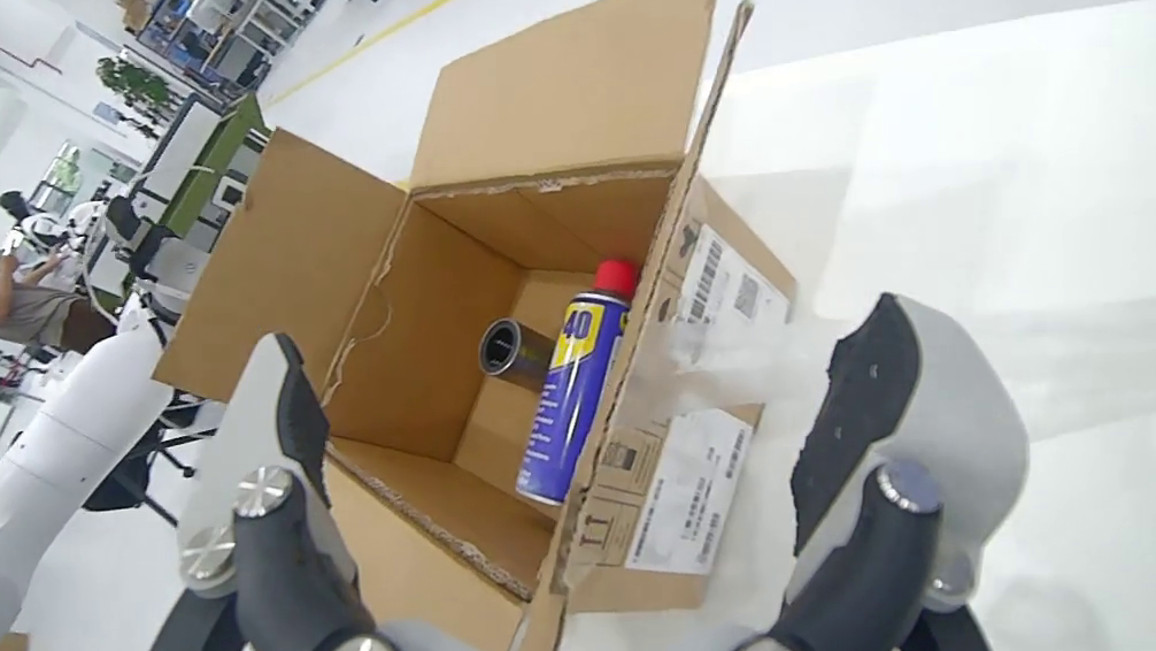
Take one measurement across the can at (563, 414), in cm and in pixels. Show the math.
Physical size ≈ 19.2 cm
Endpoints: (535, 499), (614, 262)
Apparent size = √((614 − 535)² + (499 − 262)²) = 250 px
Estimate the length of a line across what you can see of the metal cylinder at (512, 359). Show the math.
Physical size ≈ 4.7 cm
Endpoints: (505, 380), (526, 326)
Apparent size = √((526 − 505)² + (380 − 326)²) = 58 px
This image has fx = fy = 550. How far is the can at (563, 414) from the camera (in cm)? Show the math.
Distance from the camera = focal length × physical size ÷ apparent size = 550 × 19.2 ÷ 250 = 42.2 cm
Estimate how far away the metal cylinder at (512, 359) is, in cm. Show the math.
Distance from the camera = focal length × physical size ÷ apparent size = 550 × 4.7 ÷ 58 = 44.6 cm
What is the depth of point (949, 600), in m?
0.069
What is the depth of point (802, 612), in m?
0.063
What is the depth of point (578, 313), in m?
0.429
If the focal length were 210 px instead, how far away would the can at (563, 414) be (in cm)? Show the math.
Distance from the camera = focal length × physical size ÷ apparent size = 210 × 19.2 ÷ 250 = 16.1 cm
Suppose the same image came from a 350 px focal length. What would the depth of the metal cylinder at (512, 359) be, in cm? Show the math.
Distance from the camera = focal length × physical size ÷ apparent size = 350 × 4.7 ÷ 58 = 28.4 cm
